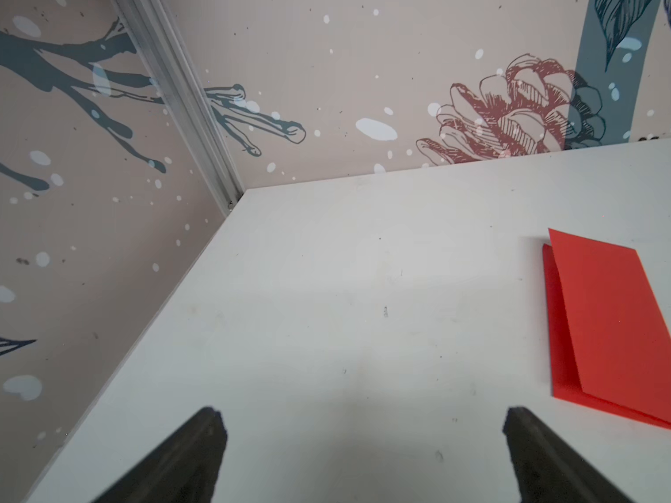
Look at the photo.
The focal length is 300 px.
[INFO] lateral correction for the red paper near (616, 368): right
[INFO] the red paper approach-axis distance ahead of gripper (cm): 7.0
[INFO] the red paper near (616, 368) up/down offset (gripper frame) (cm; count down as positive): 5.5
